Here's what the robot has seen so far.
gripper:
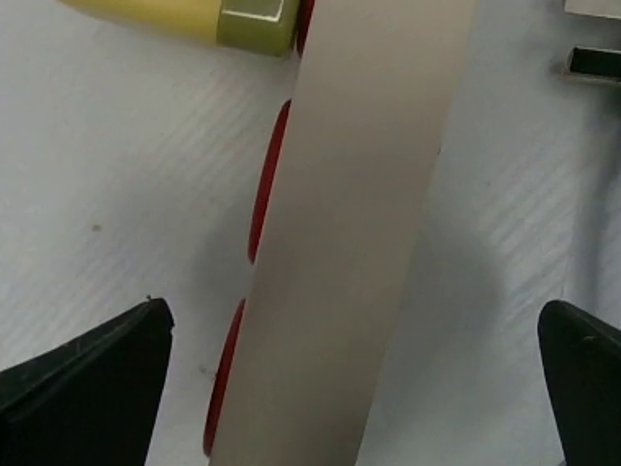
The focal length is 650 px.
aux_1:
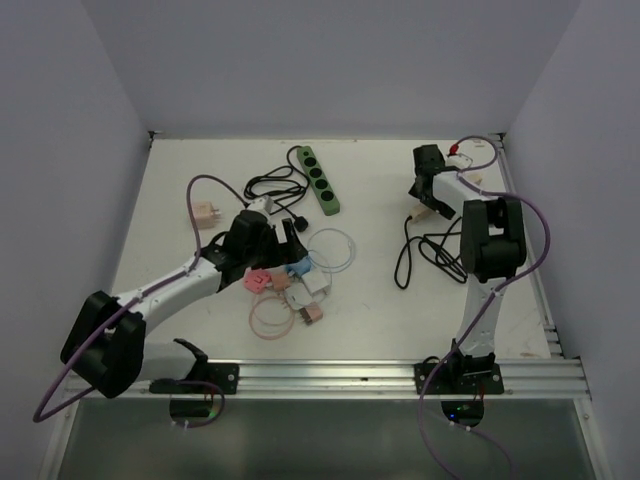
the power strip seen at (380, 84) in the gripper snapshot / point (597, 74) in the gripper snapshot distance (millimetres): 57
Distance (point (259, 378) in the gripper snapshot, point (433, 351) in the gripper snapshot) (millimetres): 63
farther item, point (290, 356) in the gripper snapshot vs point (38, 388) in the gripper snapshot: point (290, 356) in the gripper snapshot
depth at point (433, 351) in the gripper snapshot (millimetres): 169
